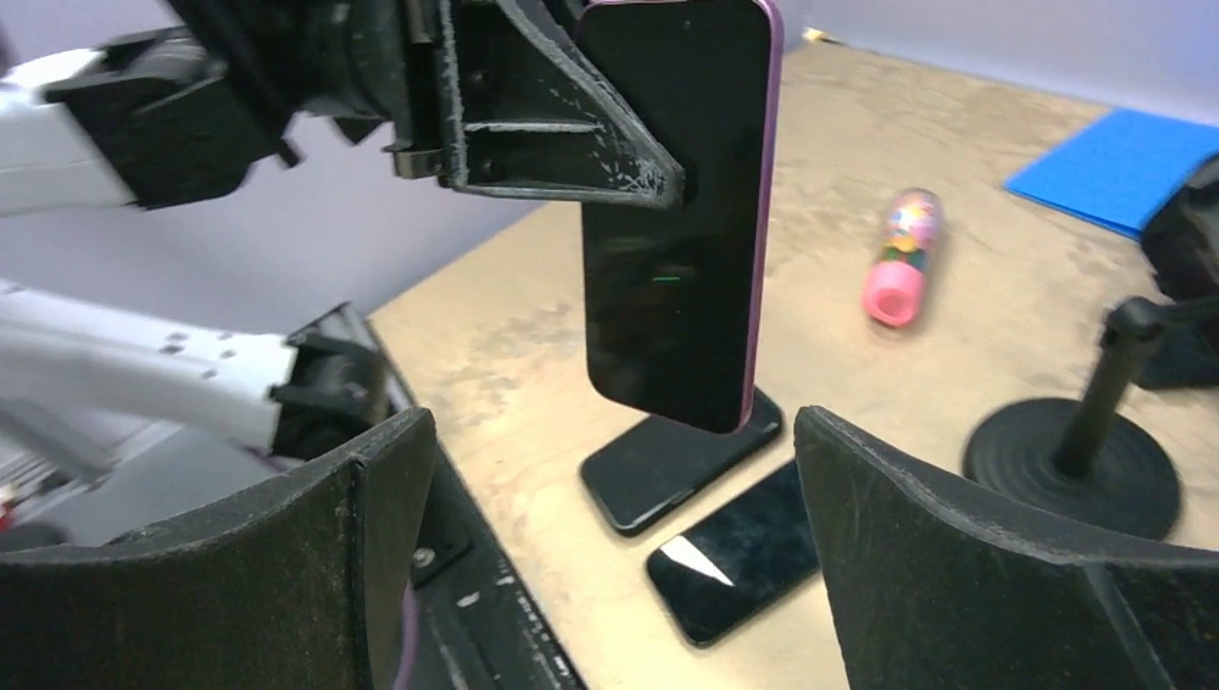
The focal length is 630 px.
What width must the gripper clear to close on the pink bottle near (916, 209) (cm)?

Approximately 3.5 cm.

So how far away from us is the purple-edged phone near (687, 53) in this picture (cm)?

18.3 cm or so.

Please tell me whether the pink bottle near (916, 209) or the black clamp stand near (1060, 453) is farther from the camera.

That would be the pink bottle.

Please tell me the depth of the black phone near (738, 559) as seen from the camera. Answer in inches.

The camera is 15.8 in from the black phone near (738, 559).

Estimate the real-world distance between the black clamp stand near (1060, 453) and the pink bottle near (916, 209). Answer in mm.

Estimated: 232 mm.

